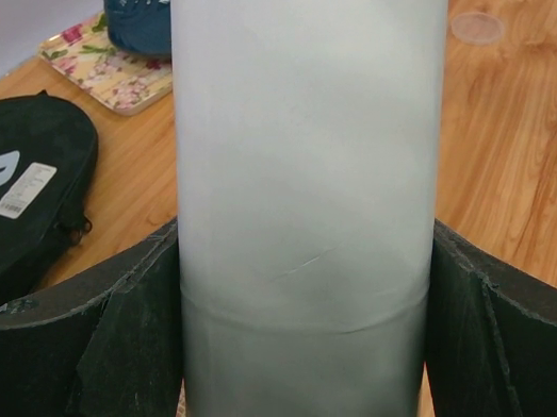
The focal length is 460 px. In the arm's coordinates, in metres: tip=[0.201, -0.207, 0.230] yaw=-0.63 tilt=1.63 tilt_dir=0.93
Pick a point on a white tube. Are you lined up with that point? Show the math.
White tube: at (311, 12)
Where the gripper would land if lowered straight down: (336, 410)
Offset right in the picture ≈ 0.008 m (measured in the arm's xy plane; from this camera angle, the point appears left of the landing spot)
Offset up in the picture ≈ -0.015 m (measured in the arm's xy plane; from this camera angle, the point appears above the landing spot)
Picture right, in the arm's axes = (cos(yaw), sin(yaw)) = (cos(-0.63), sin(-0.63)) = (0.808, -0.589)
Picture up, in the arm's axes = (-sin(yaw), cos(yaw)) = (0.589, 0.808)
Move = offset right * picture right + offset up * picture up = 0.008 * (0.808, -0.589) + (-0.015) * (0.589, 0.808) = (-0.002, -0.017) m
Target = tip + move = (0.201, -0.207) + (-0.002, -0.017) = (0.199, -0.224) m
Distance to move = sqrt((-0.002)^2 + (-0.017)^2) = 0.017 m
Lined up (within 0.02 m)? 0.017 < 0.02, so yes
